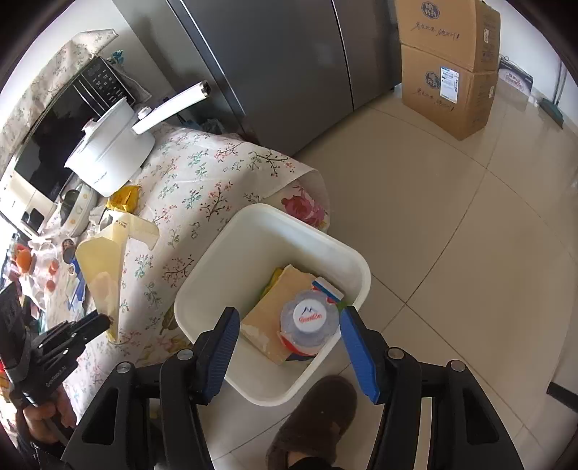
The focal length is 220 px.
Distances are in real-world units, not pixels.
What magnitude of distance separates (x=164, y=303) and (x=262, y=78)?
0.531m

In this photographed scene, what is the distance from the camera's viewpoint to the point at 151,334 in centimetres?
29.9

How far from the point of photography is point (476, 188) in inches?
19.68

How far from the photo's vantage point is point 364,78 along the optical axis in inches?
23.87

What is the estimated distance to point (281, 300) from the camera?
43.9cm

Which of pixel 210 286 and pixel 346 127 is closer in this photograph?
pixel 210 286

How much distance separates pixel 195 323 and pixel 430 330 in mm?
482

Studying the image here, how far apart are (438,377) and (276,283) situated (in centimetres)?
40.5

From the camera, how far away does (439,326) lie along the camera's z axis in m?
0.411

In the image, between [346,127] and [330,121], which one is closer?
[330,121]

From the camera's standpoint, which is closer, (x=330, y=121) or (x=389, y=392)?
(x=389, y=392)

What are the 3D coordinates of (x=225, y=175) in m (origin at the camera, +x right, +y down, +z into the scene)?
(-0.097, -0.117, 0.306)

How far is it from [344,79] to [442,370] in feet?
2.673

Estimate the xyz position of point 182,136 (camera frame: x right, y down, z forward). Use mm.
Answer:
(-256, -282, 431)

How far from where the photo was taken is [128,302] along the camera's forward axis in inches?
10.53

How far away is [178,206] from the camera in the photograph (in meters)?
0.314

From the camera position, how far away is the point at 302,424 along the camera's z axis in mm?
342

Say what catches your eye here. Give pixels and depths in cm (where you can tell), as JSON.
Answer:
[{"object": "bin", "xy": [275, 223], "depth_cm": 34.3}, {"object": "clear plastic bottle", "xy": [310, 325]}, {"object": "tan paper scrap", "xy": [275, 311]}, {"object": "fridge", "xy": [282, 64], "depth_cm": 41.3}]
